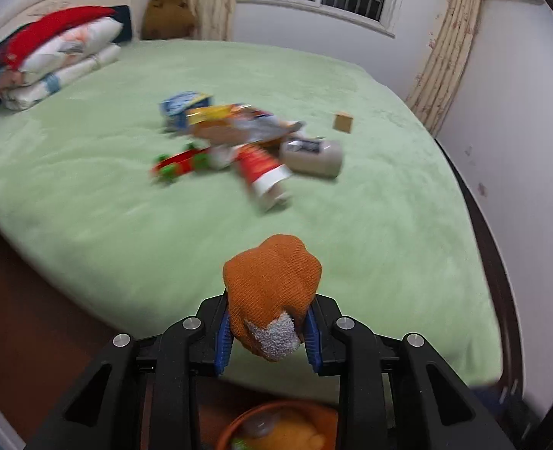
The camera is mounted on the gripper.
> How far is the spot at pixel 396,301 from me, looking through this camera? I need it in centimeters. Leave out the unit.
19.2
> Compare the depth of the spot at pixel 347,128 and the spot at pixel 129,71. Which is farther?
spot at pixel 129,71
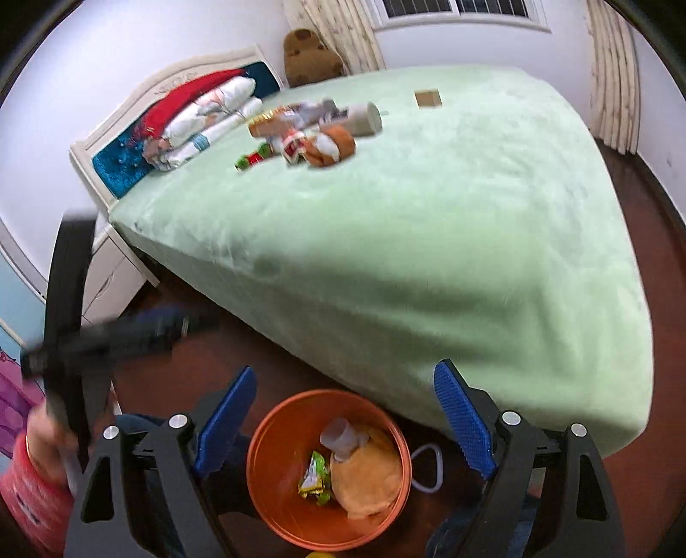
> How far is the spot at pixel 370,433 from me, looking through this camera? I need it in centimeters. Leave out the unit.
42.2
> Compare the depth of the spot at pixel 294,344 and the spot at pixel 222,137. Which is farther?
spot at pixel 222,137
